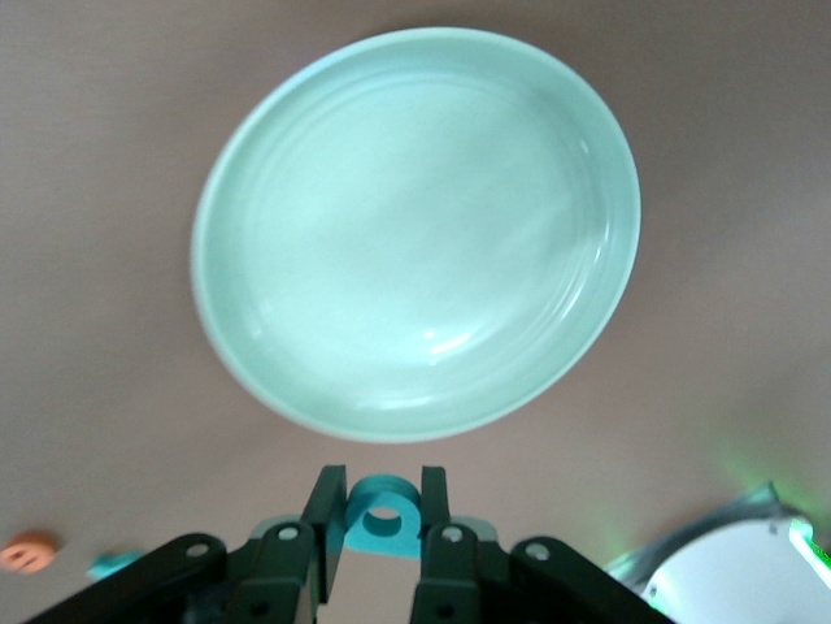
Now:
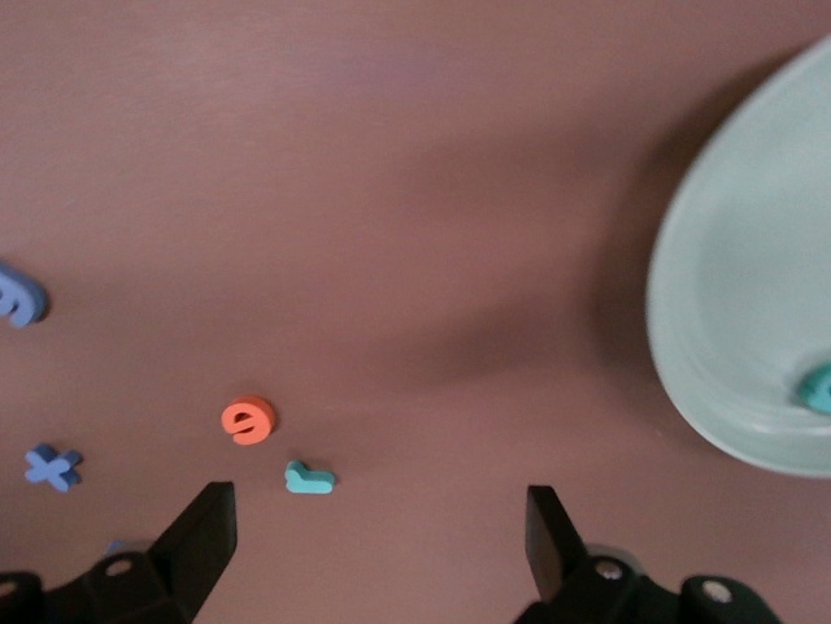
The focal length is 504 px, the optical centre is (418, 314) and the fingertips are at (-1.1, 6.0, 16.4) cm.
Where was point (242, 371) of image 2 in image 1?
[6, 521]
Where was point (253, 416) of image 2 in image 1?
[29, 549]
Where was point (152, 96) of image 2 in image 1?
out of view
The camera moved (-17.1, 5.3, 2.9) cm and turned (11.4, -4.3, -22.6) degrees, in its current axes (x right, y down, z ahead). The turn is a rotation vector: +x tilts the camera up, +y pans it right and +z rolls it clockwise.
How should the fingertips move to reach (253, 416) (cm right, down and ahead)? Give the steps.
Same point in image 1: (29, 549)
Lens distortion: small
Corrected for the turn = (29, 549) rotated by (-11.4, 4.3, 22.6) degrees = (-23, 489)
Parallax in x = -23 − 253 = -276 px
Pixels from centre = -23 − 418 = -441 px
Depth = (focal length × move right − pixels from centre × move ahead) / parallax = (504 × (-17.1) − (-441) × 2.9) / (-276) = (-8618.4 − (-1278.9)) / (-276) = -7339.5 / (-276) = 26.6 cm
Right of the camera = (x − centre x) × depth / focal length = (253 − 418) × 26.6 / 504 = -8.7 cm
Down from the camera = (y − centre y) × depth / focal length = (416 − 314) × 26.6 / 504 = 5.4 cm
From the fingertips = (right, down, depth) − fingertips = (-8.7, 5.4, 26.6) − (-1.1, 6.0, 16.4) = (-7.6, -0.6, 10.2) cm
Would closing now pinch that exact spot? no
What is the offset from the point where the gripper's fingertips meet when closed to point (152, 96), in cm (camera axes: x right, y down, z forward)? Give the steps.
Same point in image 1: out of view, so can't triangulate
Depth ≈ 20.6 cm
Right of the camera ≈ -11.0 cm
Down from the camera ≈ -9.0 cm
From the fingertips = (right, down, depth) − fingertips = (-11.0, -9.0, 20.6) − (-1.1, 6.0, 16.4) = (-9.9, -15.0, 4.2) cm
Would closing now pinch that exact spot? no
